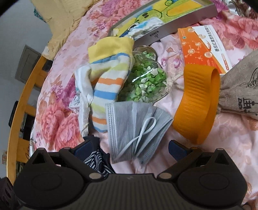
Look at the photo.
Prompt: Hey, how wide's the grey mask @ <135, 127>? Tell me briefly.
Response: Approximately 0.076 meters.

Prompt: Need the farther of the tin @ <177, 24> and the grey mask @ <135, 127> from the camera. Tell me briefly.
Response: The tin, I'd say.

Prompt: At what distance from the camera does the striped sock @ <106, 84> appear? Tell me briefly.
Response: Its depth is about 0.183 meters.

